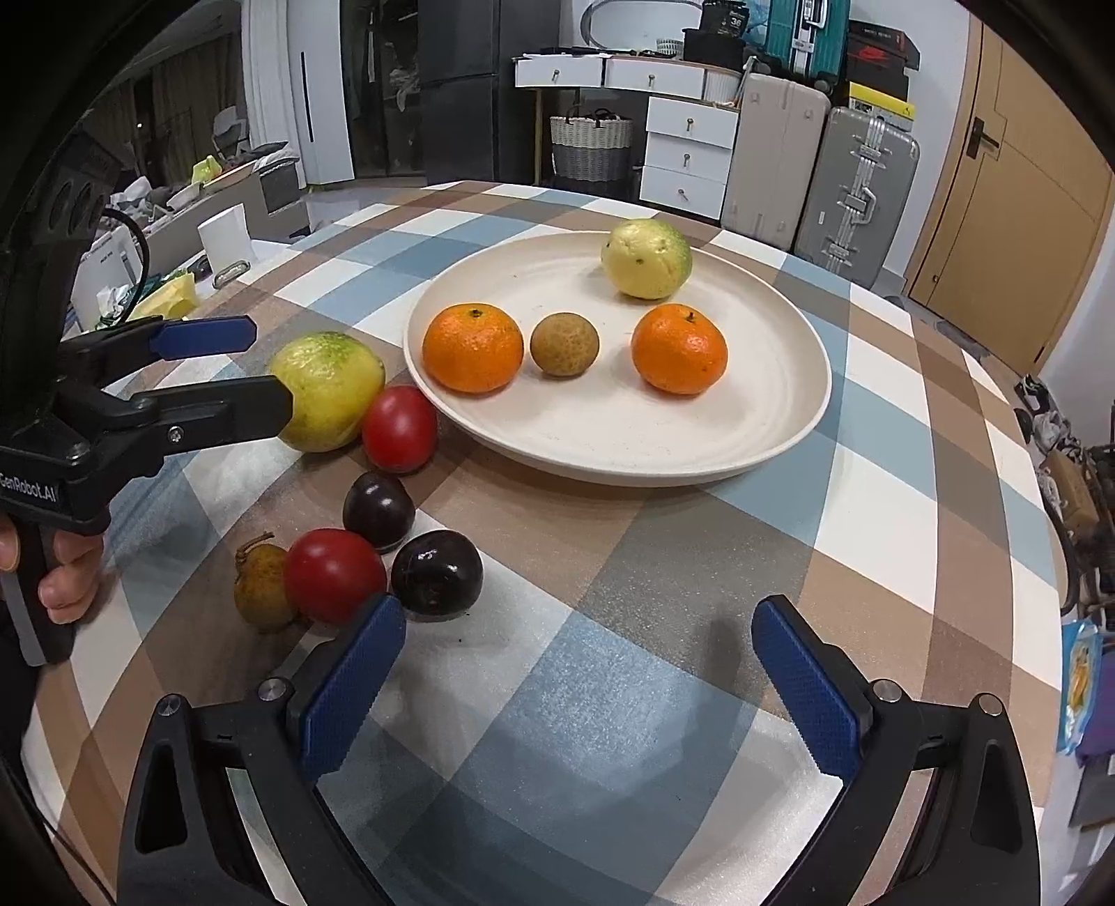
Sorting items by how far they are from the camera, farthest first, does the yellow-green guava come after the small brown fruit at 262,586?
No.
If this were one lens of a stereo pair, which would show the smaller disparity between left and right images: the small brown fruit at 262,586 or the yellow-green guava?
The yellow-green guava.
